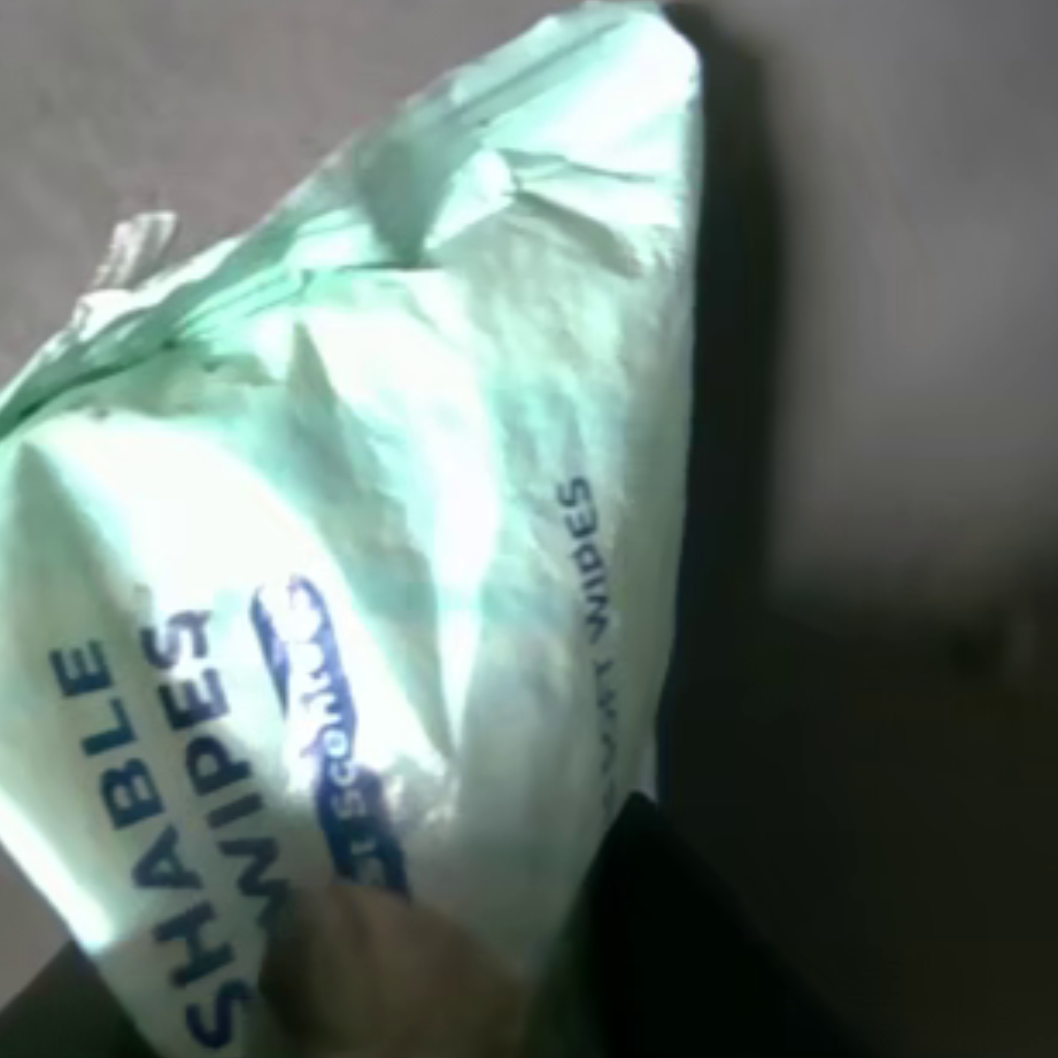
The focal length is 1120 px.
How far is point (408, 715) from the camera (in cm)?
6.8
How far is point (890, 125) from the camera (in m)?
0.09
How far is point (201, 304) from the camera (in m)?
0.08
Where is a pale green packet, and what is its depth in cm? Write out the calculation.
Location: (263, 659)
Edge pixels: (69, 923), (699, 125)
Span in the image = sqrt((699 - 69)**2 + (923 - 125)**2) = 1017 px
Physical span ~ 6.7 cm
Distance from the camera = focal length * physical span / span in the image = 1120 * 6.7 / 1017 = 7.4 cm
